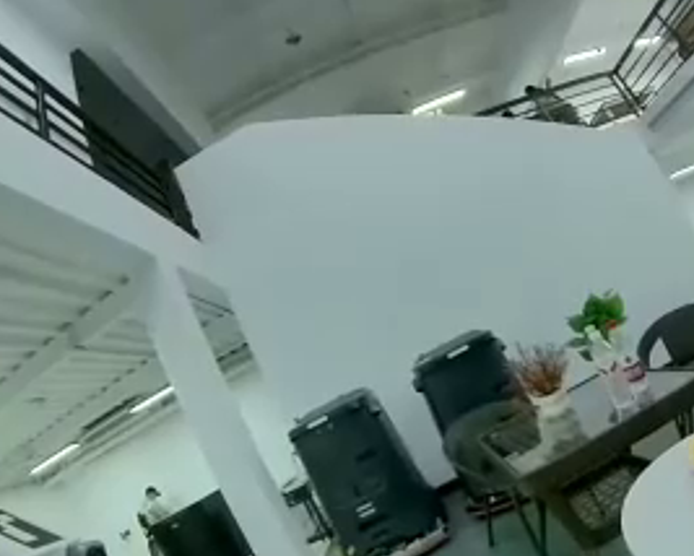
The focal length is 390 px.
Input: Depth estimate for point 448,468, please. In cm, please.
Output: 250.9 centimeters
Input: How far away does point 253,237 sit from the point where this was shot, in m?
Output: 3.298 meters
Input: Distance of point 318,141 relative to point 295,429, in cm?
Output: 239.7 centimeters
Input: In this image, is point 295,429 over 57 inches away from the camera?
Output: Yep
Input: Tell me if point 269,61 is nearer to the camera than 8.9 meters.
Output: Yep
